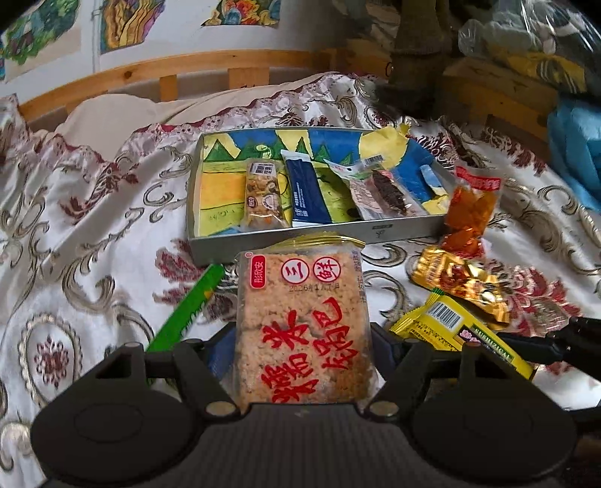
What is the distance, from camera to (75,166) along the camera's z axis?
1.168 ft

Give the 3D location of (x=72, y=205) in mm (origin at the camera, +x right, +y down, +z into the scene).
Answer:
(-342, -82, 301)

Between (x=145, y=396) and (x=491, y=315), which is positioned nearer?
(x=145, y=396)

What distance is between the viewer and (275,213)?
0.268m

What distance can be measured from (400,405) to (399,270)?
214 mm

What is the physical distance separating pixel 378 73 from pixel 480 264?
0.664 metres

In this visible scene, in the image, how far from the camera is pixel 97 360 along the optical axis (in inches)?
5.99

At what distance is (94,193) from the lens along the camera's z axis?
1.104 feet

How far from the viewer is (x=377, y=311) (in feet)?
0.728

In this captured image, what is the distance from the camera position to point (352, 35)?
2.324 feet

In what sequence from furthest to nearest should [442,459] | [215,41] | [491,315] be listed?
[215,41], [491,315], [442,459]

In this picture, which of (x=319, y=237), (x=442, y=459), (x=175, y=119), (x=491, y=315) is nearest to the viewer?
(x=442, y=459)

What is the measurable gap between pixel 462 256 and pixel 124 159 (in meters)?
0.542

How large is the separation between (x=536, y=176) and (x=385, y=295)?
371 mm

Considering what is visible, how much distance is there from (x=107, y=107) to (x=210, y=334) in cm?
60.7

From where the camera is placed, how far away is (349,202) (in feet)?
1.131

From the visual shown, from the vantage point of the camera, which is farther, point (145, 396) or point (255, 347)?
point (255, 347)

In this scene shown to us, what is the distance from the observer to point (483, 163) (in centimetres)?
35.7

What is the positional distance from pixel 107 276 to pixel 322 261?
20.9cm

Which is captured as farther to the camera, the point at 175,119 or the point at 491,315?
the point at 175,119

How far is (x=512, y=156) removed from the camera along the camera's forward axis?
0.364 metres

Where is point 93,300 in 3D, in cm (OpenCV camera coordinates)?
(-18.8, 3.5, 19.6)

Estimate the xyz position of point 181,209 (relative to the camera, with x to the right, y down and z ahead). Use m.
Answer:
(-0.149, -0.063, 0.314)
